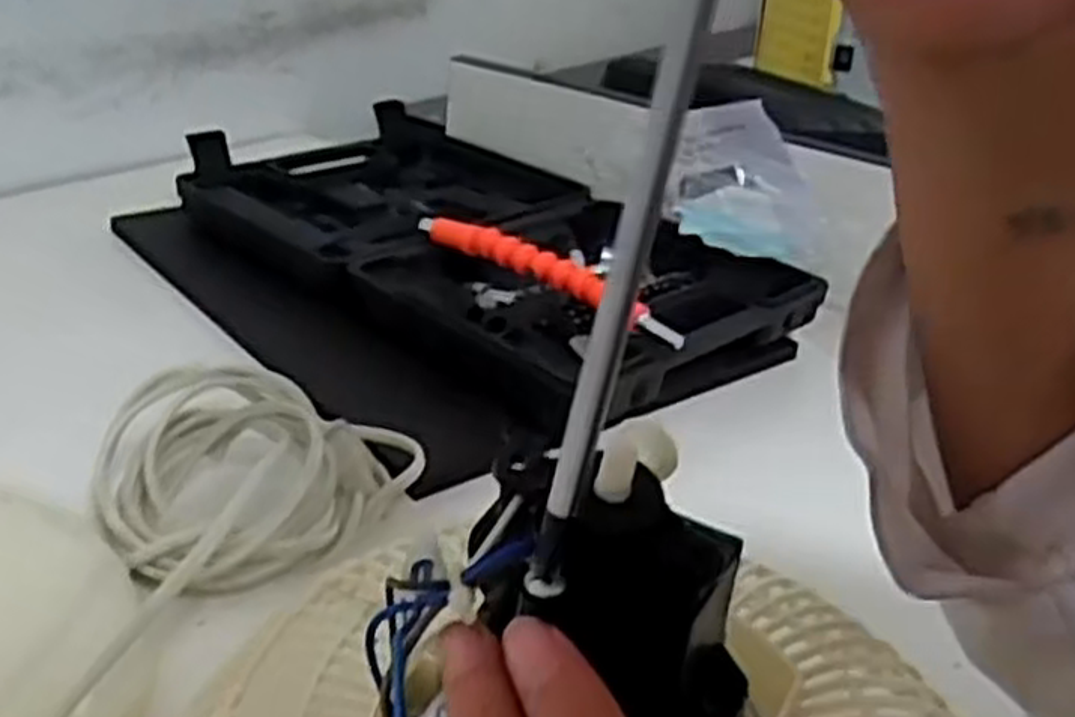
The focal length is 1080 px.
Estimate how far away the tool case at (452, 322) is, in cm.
62.7
